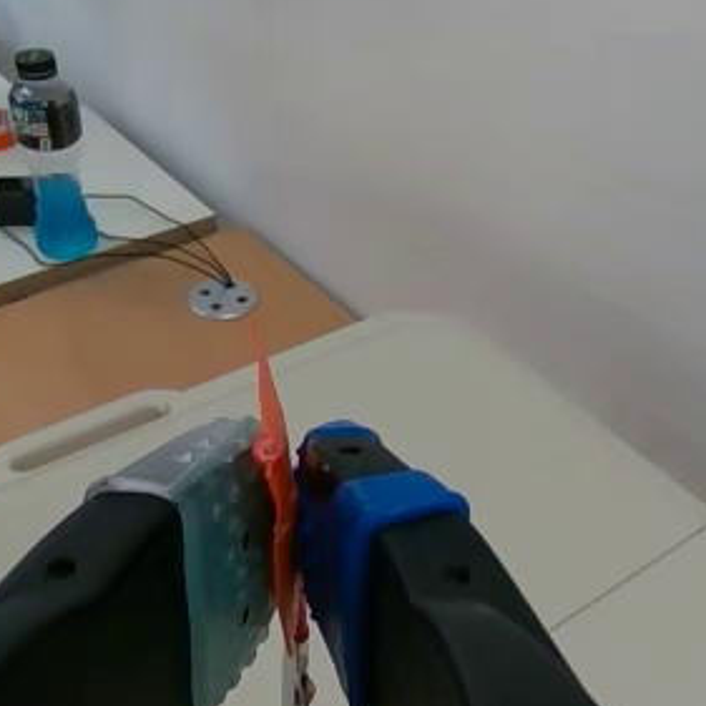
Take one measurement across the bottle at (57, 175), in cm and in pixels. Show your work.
Physical span ≈ 22.4 cm
Opposite edges: (31, 48), (75, 257)
Apparent span = sqrt((75 - 31)^2 + (257 - 48)^2) = 214 px
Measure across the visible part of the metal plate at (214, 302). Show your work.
Physical span ≈ 7.4 cm
Opposite edges: (189, 300), (257, 300)
Apparent span = 257 - 189 = 68 px
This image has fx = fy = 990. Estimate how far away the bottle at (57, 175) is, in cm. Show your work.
Depth = focal length * physical span / apparent span = 990 * 22.4 / 214 = 103.6 cm
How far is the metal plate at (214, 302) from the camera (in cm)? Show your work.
Depth = focal length * physical span / apparent span = 990 * 7.4 / 68 = 107.7 cm
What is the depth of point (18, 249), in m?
1.10
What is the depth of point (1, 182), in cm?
112.0
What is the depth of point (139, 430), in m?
0.60
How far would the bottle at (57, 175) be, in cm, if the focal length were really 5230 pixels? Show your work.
Depth = focal length * physical span / apparent span = 5230 * 22.4 / 214 = 547.4 cm
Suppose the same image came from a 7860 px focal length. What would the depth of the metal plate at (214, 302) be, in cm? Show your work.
Depth = focal length * physical span / apparent span = 7860 * 7.4 / 68 = 855.4 cm
